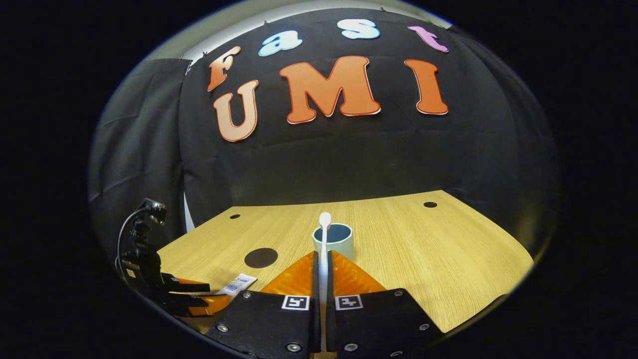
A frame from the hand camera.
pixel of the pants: Pants not found.
camera depth of the table at <438, 249>: 25.9 centimetres.
coaster pixel: <261, 257>
camera depth of the spot at <283, 189>: 72.4 centimetres.
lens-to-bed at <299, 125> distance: Bed not found.
viewer distance to the spot at <373, 236>: 39.0 centimetres.
